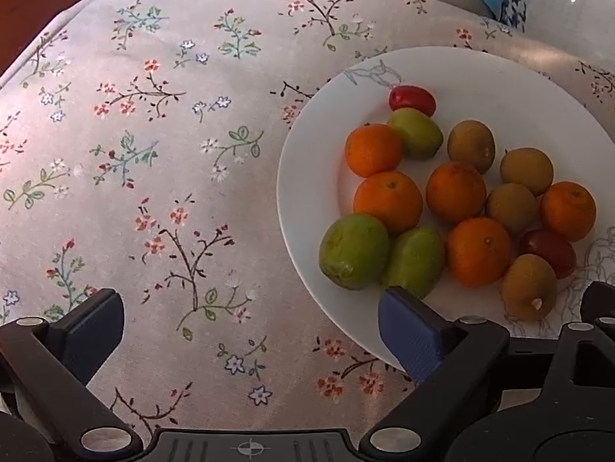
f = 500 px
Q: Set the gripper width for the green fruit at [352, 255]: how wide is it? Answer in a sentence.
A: The physical width of the green fruit at [352, 255] comes out to 29 mm.
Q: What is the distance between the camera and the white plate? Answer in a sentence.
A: The white plate has a depth from the camera of 270 mm.
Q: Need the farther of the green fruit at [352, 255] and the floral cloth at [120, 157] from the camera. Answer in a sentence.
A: Comparing the green fruit at [352, 255] with the floral cloth at [120, 157], the object at greater depth is the floral cloth.
